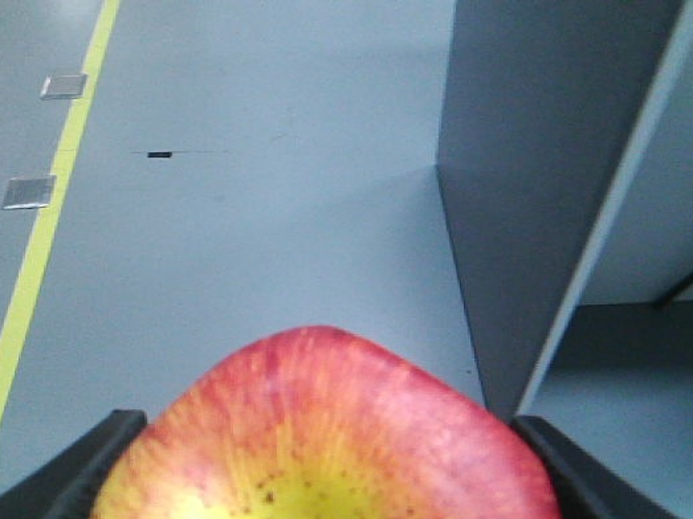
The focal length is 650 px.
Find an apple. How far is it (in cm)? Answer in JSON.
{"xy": [321, 490], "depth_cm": 9.7}
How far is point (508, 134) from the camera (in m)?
1.037
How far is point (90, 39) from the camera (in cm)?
214.2
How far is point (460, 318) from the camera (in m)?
1.425
